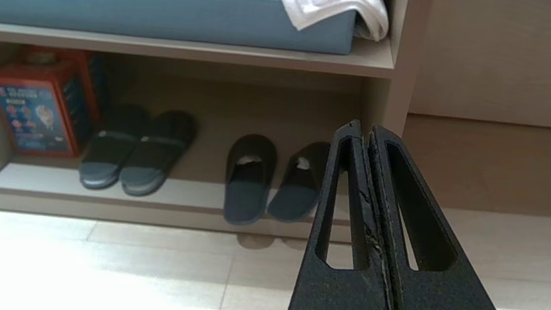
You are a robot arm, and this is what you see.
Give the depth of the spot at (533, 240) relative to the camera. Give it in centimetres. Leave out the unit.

93.0

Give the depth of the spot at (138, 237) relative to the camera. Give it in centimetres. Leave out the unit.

95.6

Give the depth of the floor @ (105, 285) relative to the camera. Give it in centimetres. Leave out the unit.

87.0

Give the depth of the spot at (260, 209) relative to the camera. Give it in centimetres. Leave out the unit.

89.5

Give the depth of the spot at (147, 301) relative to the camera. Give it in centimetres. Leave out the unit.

84.0

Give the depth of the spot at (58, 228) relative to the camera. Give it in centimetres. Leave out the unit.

97.8

